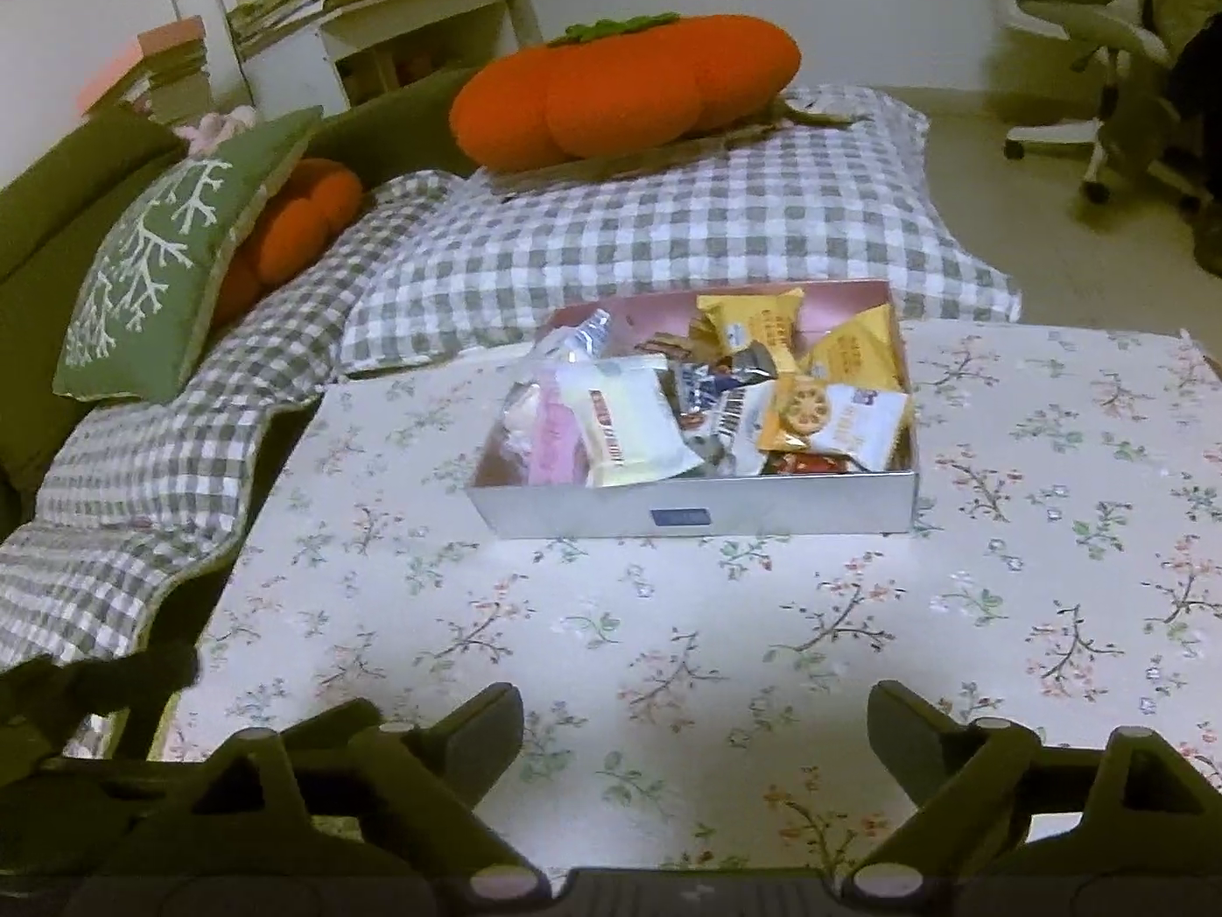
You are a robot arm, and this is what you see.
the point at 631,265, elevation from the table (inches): 2
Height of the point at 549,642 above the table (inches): 0
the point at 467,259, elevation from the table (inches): 3
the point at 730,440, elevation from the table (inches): 2
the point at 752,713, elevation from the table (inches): 0
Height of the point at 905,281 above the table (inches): 1
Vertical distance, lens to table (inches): 11
